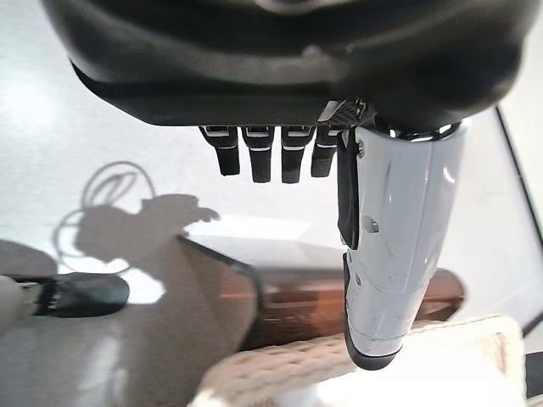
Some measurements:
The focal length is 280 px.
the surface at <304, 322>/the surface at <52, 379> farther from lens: the surface at <52, 379>
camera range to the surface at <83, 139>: 0.489 m
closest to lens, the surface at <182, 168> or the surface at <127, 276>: the surface at <127, 276>
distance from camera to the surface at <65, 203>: 0.460 m
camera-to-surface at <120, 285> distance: 0.465 m
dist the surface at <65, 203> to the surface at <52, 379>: 0.267 m
